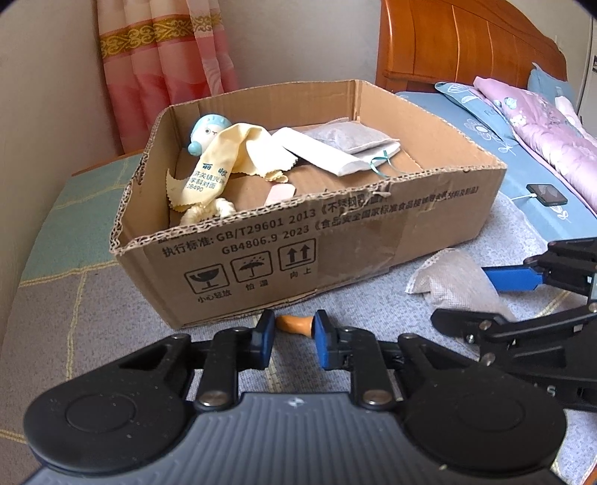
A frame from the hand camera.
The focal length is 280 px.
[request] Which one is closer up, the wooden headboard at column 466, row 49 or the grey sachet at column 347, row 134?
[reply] Weighing the wooden headboard at column 466, row 49 against the grey sachet at column 347, row 134 for camera distance, the nearer is the grey sachet.
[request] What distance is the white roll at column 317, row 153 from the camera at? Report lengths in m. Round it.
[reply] Seen from the camera, the white roll at column 317, row 153 lies at a depth of 0.24 m.
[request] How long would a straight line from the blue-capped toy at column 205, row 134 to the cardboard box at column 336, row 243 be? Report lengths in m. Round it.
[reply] The 3D distance between the blue-capped toy at column 205, row 134 and the cardboard box at column 336, row 243 comes to 0.18 m.
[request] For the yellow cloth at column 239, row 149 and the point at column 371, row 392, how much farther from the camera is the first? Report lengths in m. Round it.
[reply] The distance from the camera to the yellow cloth at column 239, row 149 exceeds that to the point at column 371, row 392 by 0.18 m.
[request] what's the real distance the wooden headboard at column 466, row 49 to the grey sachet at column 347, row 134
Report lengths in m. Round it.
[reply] The direct distance between the wooden headboard at column 466, row 49 and the grey sachet at column 347, row 134 works out to 1.18 m.
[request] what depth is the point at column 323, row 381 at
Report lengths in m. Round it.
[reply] The point at column 323, row 381 has a depth from the camera of 0.14 m.
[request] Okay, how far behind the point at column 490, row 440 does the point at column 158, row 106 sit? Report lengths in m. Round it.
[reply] Subtracting the depth of the point at column 490, row 440 from that of the point at column 158, row 106 gives 0.51 m.
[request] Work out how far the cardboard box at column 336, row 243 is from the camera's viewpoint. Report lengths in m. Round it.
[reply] In camera coordinates, the cardboard box at column 336, row 243 has a depth of 0.15 m.
